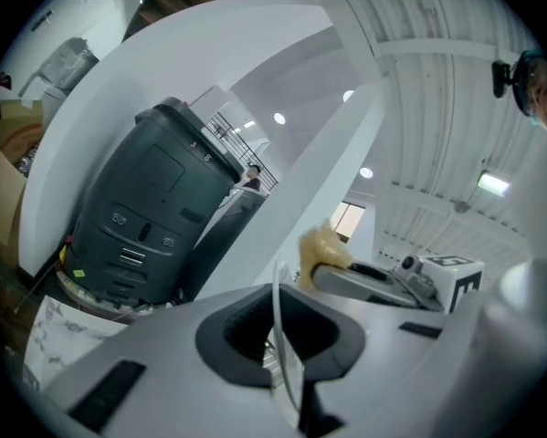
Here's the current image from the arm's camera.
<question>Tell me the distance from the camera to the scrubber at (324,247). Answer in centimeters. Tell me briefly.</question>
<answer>The depth is 12.0 centimetres.</answer>
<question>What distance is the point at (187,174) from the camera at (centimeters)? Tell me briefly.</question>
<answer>The point at (187,174) sits about 48.2 centimetres away.</answer>
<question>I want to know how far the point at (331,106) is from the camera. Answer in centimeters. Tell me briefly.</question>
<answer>Somewhere near 324.9 centimetres.</answer>
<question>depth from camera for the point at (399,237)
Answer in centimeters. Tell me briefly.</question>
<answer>About 261.0 centimetres from the camera.</answer>
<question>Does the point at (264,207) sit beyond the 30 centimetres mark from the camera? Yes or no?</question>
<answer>yes</answer>
